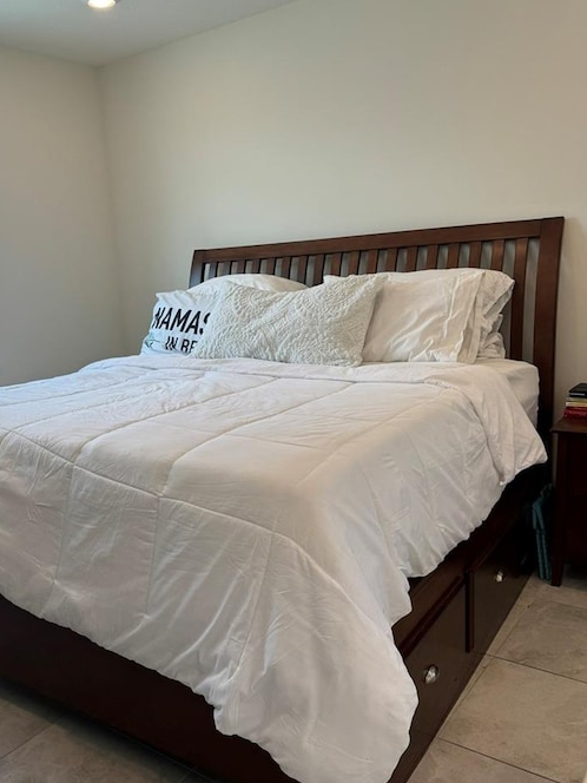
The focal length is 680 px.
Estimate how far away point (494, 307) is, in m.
2.645
